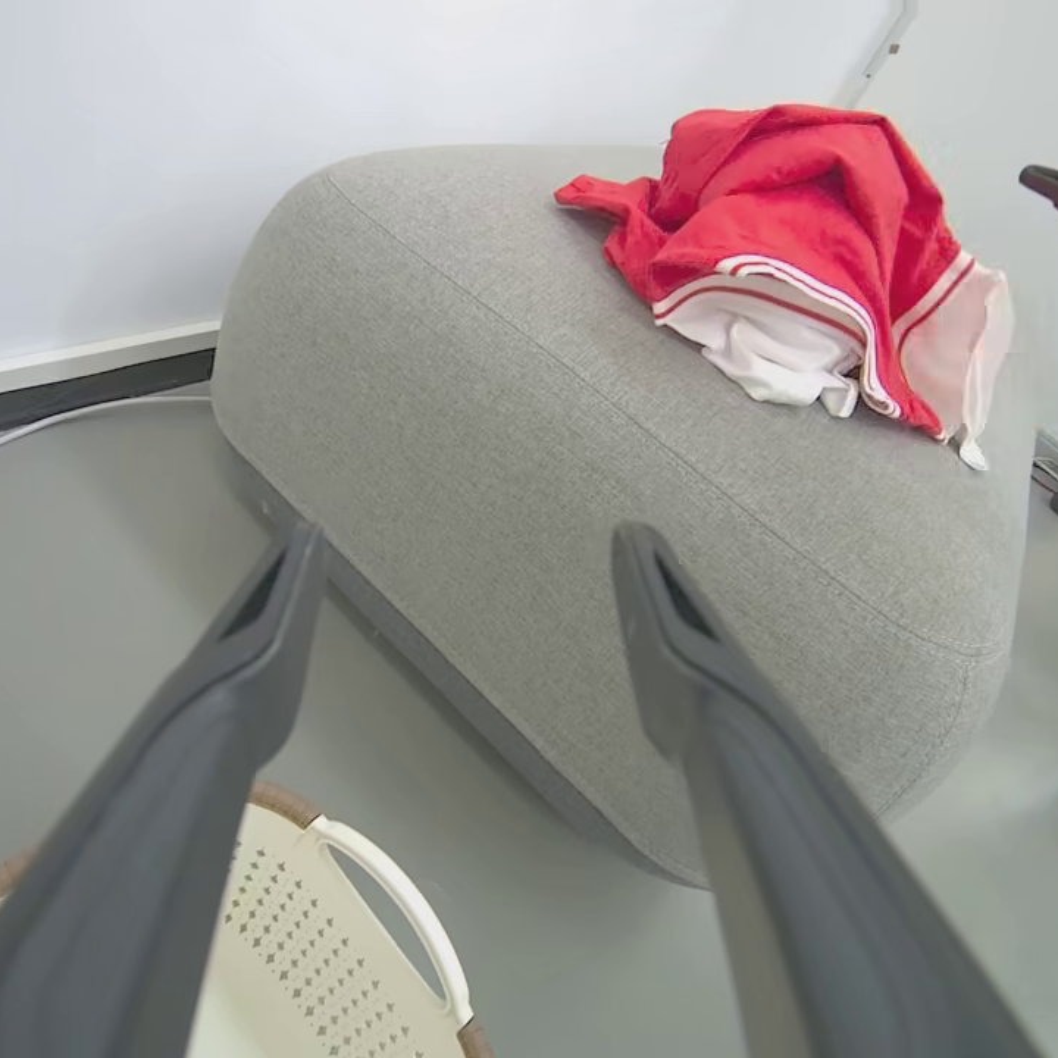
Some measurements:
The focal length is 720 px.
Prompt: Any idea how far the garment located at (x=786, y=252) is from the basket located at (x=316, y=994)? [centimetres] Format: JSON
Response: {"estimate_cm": 44.3}

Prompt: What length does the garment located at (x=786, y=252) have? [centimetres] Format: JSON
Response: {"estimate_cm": 26.1}

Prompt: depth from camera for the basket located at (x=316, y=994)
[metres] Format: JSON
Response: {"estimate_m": 0.347}

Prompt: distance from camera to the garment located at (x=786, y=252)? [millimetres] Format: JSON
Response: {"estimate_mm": 368}

